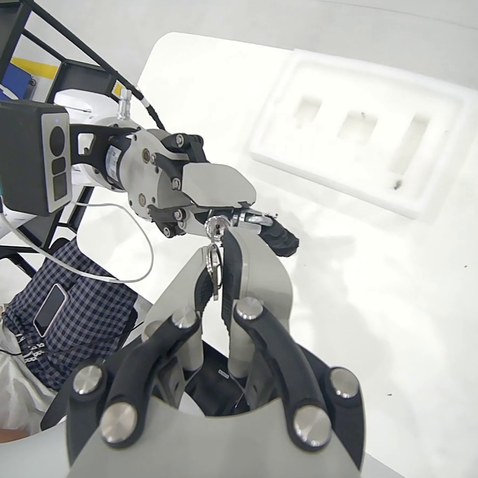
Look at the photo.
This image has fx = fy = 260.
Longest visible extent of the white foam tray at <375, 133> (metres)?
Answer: 0.321 metres
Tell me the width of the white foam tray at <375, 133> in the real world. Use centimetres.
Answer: 21.6 centimetres
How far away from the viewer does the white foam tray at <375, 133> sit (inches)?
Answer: 16.0 inches
